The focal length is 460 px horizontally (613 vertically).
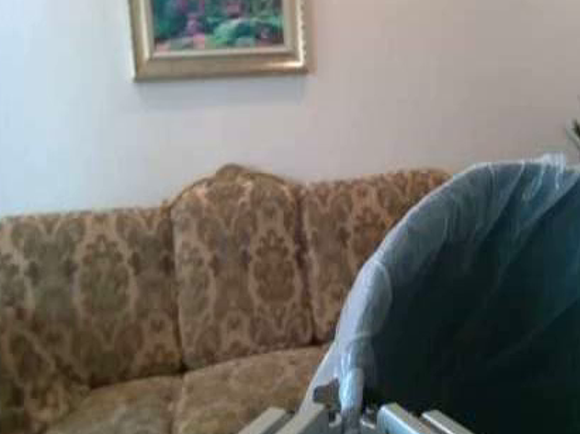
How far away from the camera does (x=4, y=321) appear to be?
1529 mm

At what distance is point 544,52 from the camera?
99.84 inches

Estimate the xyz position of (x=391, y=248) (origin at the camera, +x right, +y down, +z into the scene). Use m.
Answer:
(0.057, 0.013, 0.252)

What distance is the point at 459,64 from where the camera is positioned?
8.011ft

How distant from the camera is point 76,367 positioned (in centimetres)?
176.8

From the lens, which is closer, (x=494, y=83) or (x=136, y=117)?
(x=136, y=117)

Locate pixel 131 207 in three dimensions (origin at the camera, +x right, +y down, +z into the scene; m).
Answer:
(-0.646, -0.027, 1.951)

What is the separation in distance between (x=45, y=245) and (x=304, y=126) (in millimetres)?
1190

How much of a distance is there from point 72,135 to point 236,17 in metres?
0.84

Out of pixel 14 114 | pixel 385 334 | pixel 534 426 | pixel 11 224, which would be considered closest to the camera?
pixel 385 334

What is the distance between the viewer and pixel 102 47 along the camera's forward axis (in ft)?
6.97

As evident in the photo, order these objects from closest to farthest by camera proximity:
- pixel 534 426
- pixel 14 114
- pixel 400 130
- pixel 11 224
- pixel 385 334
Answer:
1. pixel 385 334
2. pixel 534 426
3. pixel 11 224
4. pixel 14 114
5. pixel 400 130

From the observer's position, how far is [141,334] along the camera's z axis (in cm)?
183.0

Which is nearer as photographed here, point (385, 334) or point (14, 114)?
point (385, 334)

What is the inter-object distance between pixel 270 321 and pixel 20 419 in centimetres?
89.0

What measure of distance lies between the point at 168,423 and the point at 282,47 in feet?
4.64

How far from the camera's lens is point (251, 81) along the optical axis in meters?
2.26

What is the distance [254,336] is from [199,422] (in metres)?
0.57

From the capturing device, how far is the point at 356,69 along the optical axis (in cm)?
234.5

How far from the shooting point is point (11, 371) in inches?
56.74

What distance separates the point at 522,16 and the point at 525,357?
2650mm

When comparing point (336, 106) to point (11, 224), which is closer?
point (11, 224)

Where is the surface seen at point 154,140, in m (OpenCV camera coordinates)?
(-0.616, -0.264, 2.178)
